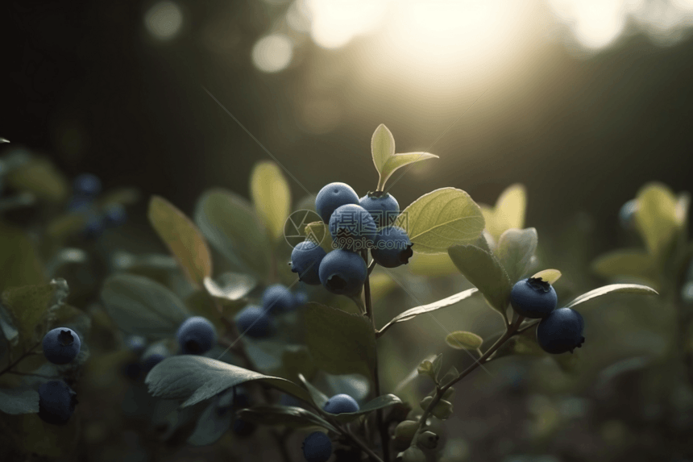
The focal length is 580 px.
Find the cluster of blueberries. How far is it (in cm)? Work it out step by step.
Position in the image: (350, 239)
Opposite edges: (304, 281), (396, 199)
Span in the image = sqrt((396 - 304)^2 + (281 - 199)^2) = 123 px
Actual span: about 3.0 cm
Depth = focal length * actual span / span in the image = 580 * 3.0 / 123 = 14.1 cm
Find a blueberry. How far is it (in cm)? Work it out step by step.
Position in the image: (342, 272)
Opposite edges: (321, 261), (363, 282)
Span in the image = sqrt((363 - 321)^2 + (282 - 261)^2) = 47 px
Actual span: about 1.1 cm
Depth = focal length * actual span / span in the image = 580 * 1.1 / 47 = 13.6 cm
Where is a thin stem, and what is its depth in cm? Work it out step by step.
Position in the image: (466, 372)
Opposite edges: (412, 439), (523, 316)
Span in the image = sqrt((523 - 412)^2 + (439 - 316)^2) = 166 px
Actual span: about 4.3 cm
Depth = focal length * actual span / span in the image = 580 * 4.3 / 166 = 15.0 cm
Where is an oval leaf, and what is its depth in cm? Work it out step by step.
Position in the image: (206, 379)
Opposite edges: (147, 376), (306, 392)
Span in the image = sqrt((306 - 147)^2 + (392 - 376)^2) = 160 px
Actual span: about 3.8 cm
Depth = focal length * actual span / span in the image = 580 * 3.8 / 160 = 13.8 cm
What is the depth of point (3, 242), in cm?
20.1
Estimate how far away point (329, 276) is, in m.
0.136
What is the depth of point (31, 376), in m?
0.164
